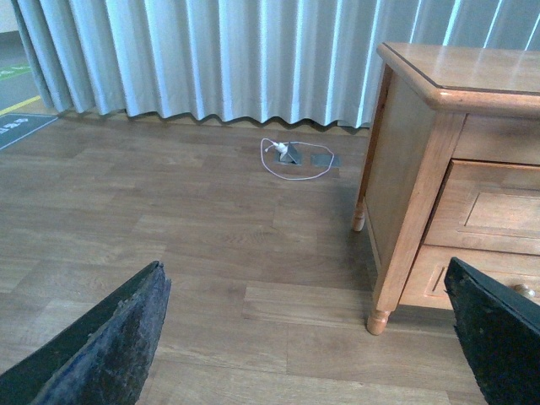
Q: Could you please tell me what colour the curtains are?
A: Light blue-grey
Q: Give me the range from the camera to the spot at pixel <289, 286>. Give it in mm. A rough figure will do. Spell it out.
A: eight hundred twenty-nine millimetres
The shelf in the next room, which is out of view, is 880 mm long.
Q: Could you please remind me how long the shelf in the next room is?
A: The shelf in the next room is 880 mm long.
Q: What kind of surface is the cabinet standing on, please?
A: It is standing on a floor with a wood-plank look.
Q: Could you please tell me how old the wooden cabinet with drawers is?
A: I'm afraid I can't tell how old the cabinet is from the photo.
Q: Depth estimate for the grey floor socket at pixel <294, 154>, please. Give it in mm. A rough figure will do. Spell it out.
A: one thousand four hundred eighty-seven millimetres
